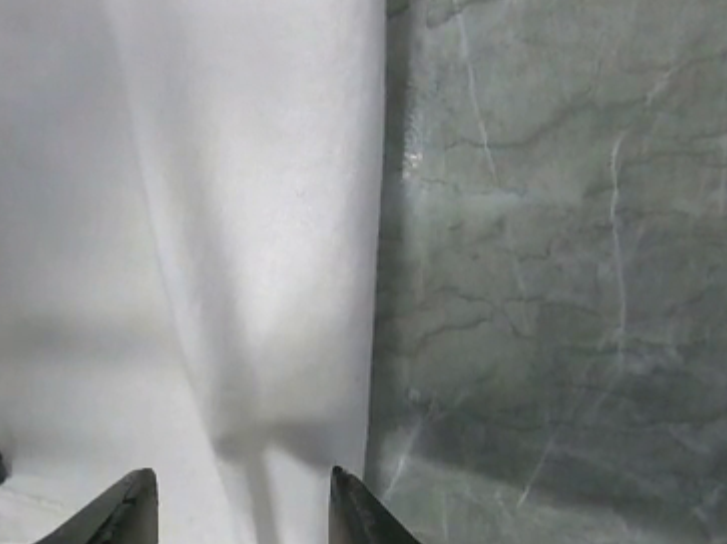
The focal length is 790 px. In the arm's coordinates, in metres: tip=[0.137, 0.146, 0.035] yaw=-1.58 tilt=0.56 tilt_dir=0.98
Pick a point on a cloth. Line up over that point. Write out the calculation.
Cloth: at (33, 177)
Spot straight below the gripper: (281, 441)
Error right in the image ~ -0.063 m
Error up in the image ~ 0.043 m
Image right, in the arm's axes = (cos(yaw), sin(yaw)) = (cos(-1.58), sin(-1.58)) = (-0.009, -1.000)
Image up, in the arm's axes = (-sin(yaw), cos(yaw)) = (1.000, -0.009)
Move = error right * image right + error up * image up = -0.063 * (-0.009, -1.000) + 0.043 * (1.000, -0.009) = (0.044, 0.063) m
New position = tip + move = (0.137, 0.146) + (0.044, 0.063) = (0.181, 0.209) m
Length of the move = sqrt(0.044**2 + 0.063**2) = 0.077 m
Lined up before the move (within 0.02 m)? 0.077 >= 0.02, so no
